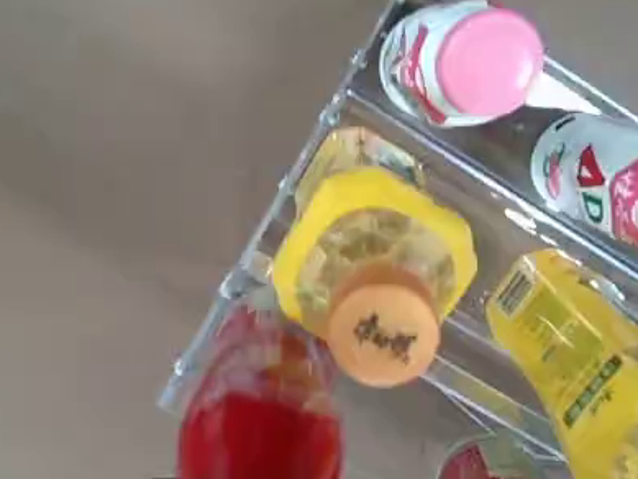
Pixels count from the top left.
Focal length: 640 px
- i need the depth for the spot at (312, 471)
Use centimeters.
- 14.6 centimeters
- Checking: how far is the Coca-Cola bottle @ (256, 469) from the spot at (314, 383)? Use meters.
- 0.041 meters
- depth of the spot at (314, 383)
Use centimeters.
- 17.6 centimeters
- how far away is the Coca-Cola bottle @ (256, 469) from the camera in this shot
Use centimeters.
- 13.8 centimeters
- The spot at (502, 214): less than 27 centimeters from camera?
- no
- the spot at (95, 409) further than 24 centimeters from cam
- yes
